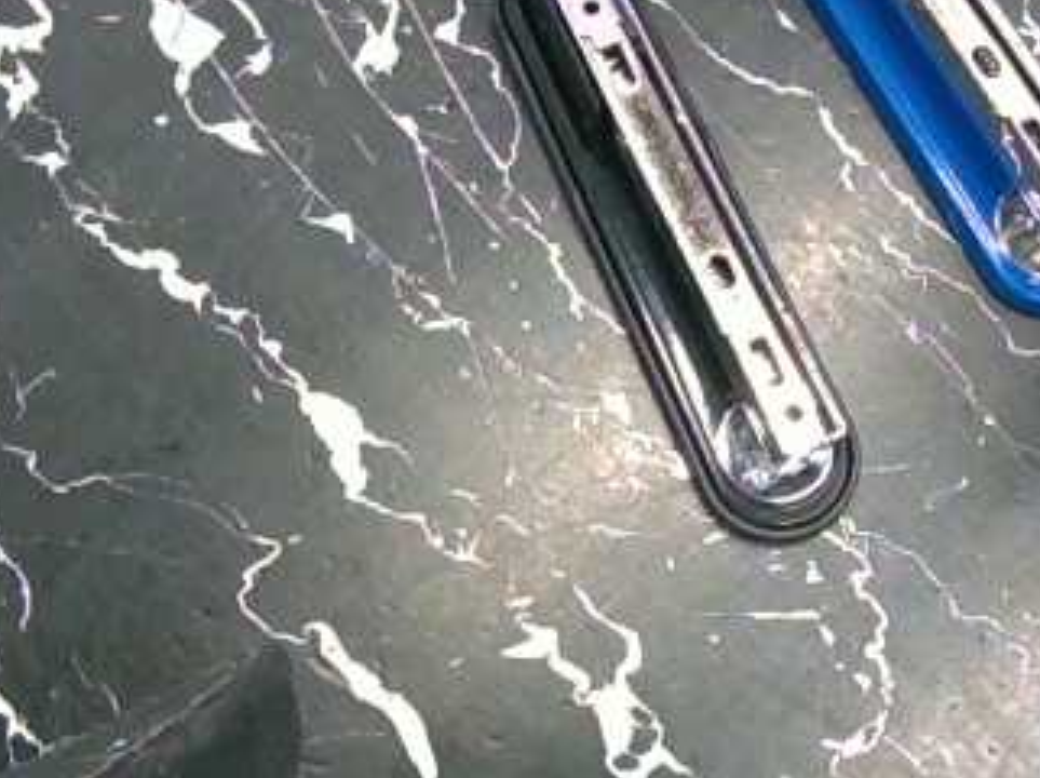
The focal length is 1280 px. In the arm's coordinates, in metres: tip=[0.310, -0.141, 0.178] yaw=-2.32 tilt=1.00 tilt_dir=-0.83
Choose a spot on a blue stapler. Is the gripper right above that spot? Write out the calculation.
Blue stapler: pixel (1009, 163)
Going straight down, the gripper lands at: (592, 699)
Offset right in the image ≈ 0.099 m
Offset up in the image ≈ 0.130 m
Image right, in the arm's axes = (cos(yaw), sin(yaw)) = (cos(-2.32), sin(-2.32)) = (-0.681, -0.732)
Image up, in the arm's axes = (-sin(yaw), cos(yaw)) = (0.732, -0.681)
Move = offset right * image right + offset up * image up = 0.099 * (-0.681, -0.732) + 0.130 * (0.732, -0.681) = (0.028, -0.161) m
New position = tip + move = (0.310, -0.141) + (0.028, -0.161) = (0.338, -0.302) m
Distance to move = sqrt(0.028^2 + (-0.161)^2) = 0.163 m
Lined up (within 0.02 m)? 0.163 >= 0.02, so no
